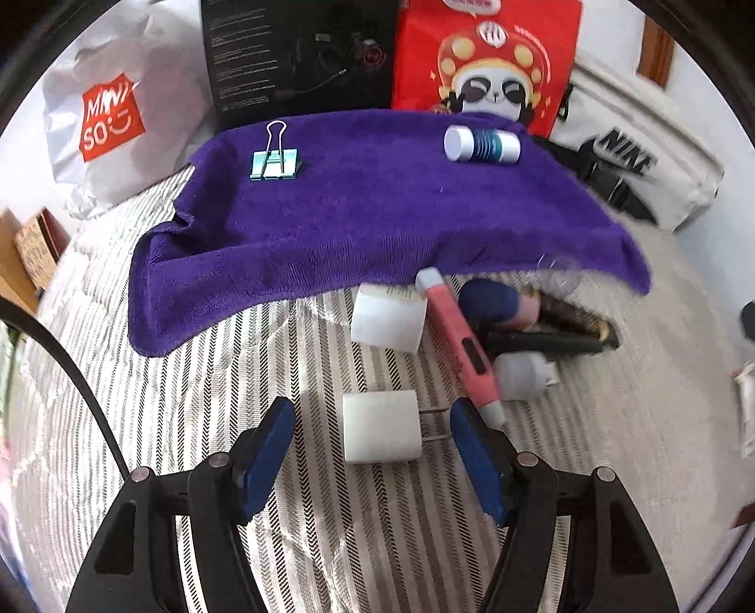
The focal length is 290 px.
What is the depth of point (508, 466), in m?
0.069
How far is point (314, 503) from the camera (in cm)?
10.0
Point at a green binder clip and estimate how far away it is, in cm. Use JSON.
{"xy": [268, 164], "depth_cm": 20.4}
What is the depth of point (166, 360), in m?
0.129
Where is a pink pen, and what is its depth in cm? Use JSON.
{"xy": [470, 362], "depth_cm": 11.5}
